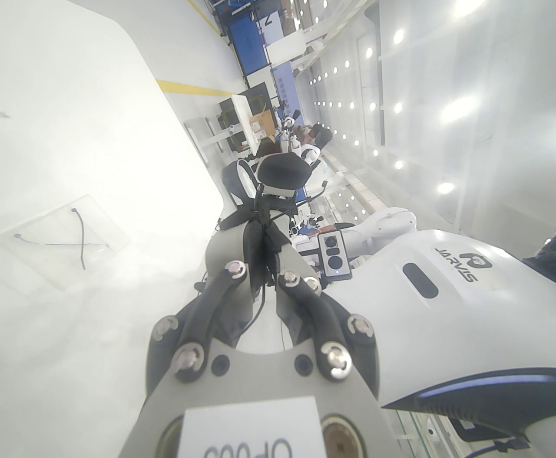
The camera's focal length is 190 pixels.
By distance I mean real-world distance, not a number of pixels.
Please determine how far apart point (374, 47) and point (480, 155) are.
11.7 feet
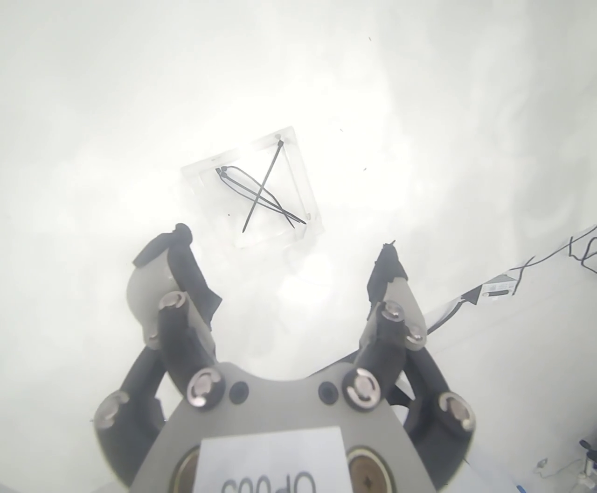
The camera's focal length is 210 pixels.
Please determine how far apart point (426, 403) and point (441, 311) are.
4.7 feet
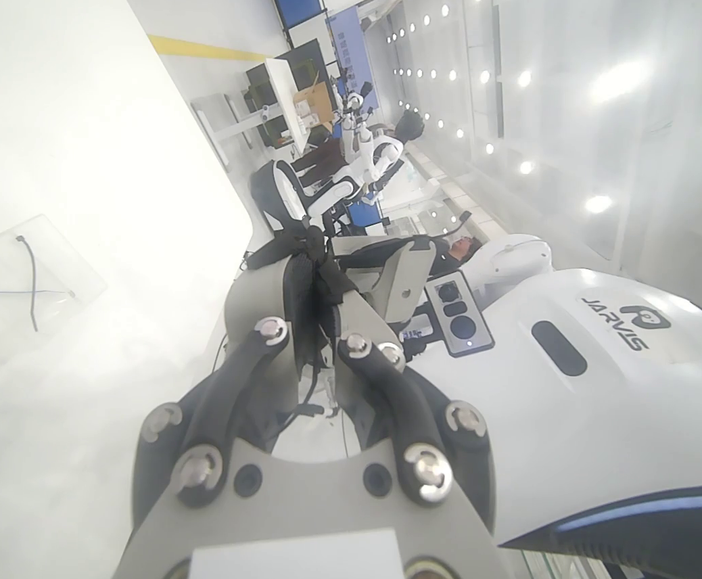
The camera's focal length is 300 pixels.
Please determine how far apart point (462, 88) and point (517, 531) are.
23.3 feet
